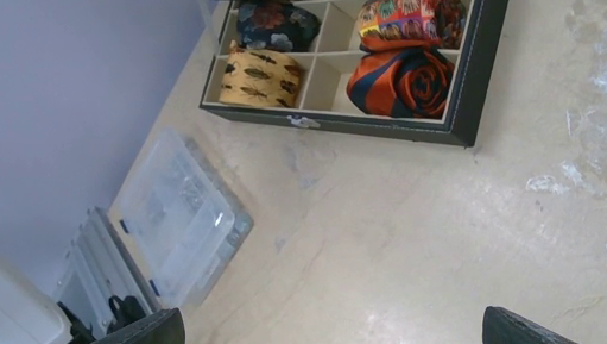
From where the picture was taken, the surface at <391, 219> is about 47.0 centimetres away.
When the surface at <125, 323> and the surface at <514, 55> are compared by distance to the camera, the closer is the surface at <514, 55>.
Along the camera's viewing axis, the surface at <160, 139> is 69.3 centimetres out.
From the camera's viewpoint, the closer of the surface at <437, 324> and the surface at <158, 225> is the surface at <437, 324>.
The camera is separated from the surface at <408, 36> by 42.5 centimetres.
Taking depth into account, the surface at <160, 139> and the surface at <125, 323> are 24.1 centimetres apart.
